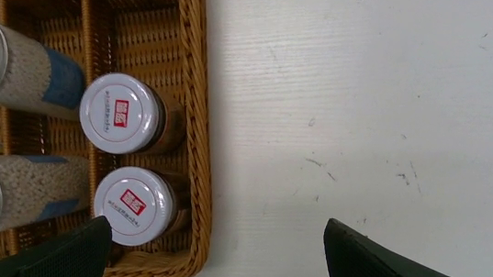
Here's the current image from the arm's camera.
Which way must you shift to be aligned with the wicker tray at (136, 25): left or right? Answer: Left
Relative to my fingertips, how far to the side is the jar at (126, 118)? In centimetres, please. Say it as you would aloud. Answer: Eight centimetres to the left
Along the tool's pointing axis, how far past the tip is the wicker tray? In centimetres, please. Say it as you would aloud. Answer: Twenty-eight centimetres
